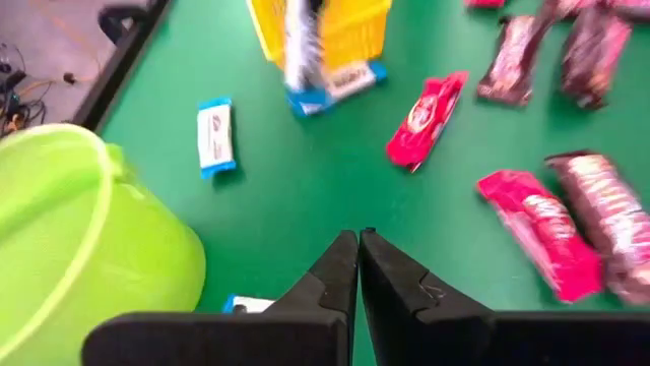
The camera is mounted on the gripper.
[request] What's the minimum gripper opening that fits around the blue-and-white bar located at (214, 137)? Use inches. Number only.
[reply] 1.3
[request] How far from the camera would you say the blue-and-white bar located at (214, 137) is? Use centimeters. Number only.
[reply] 30.7
